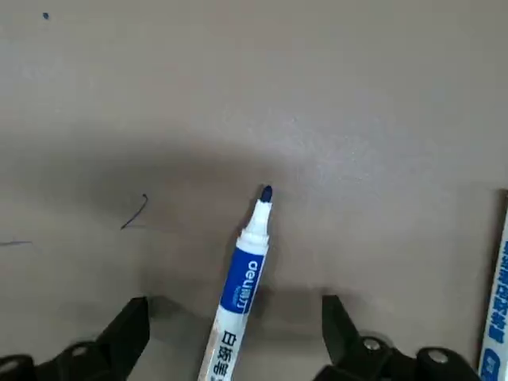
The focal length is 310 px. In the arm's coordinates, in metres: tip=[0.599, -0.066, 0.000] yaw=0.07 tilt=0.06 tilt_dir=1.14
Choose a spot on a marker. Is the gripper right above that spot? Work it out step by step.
Marker: at (242, 286)
Where the gripper would land: (238, 299)
Gap right in the picture ≈ 0.003 m
Gap up in the picture ≈ 0.014 m
Picture right, in the arm's axes = (cos(yaw), sin(yaw)) = (cos(0.07), sin(0.07)) = (0.998, 0.070)
Picture up, in the arm's axes = (-sin(yaw), cos(yaw)) = (-0.070, 0.998)
Move = gap right × picture right + gap up × picture up = 0.003 × (0.998, 0.070) + 0.014 × (-0.070, 0.998) = (0.002, 0.014) m
Target = tip + move = (0.599, -0.066) + (0.002, 0.014) = (0.601, -0.052) m
Distance to move = √(0.002² + 0.014²) = 0.014 m
Lined up (within 0.02 m)? 0.014 < 0.02, so yes
